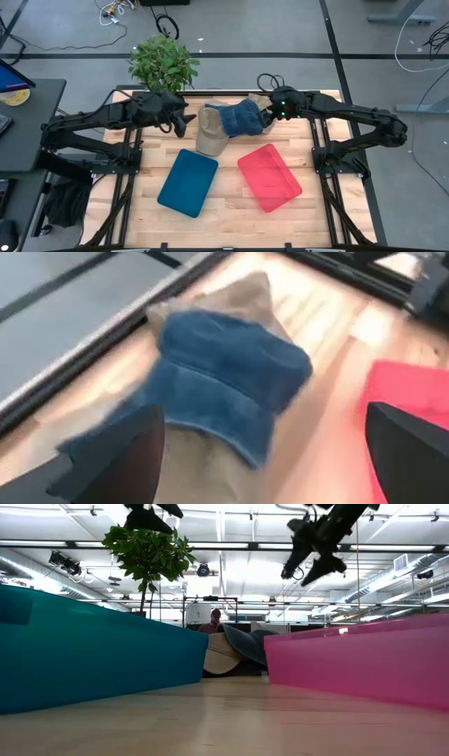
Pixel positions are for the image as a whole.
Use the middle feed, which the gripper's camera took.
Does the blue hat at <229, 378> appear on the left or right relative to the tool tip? left
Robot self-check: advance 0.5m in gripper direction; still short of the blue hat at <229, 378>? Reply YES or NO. NO
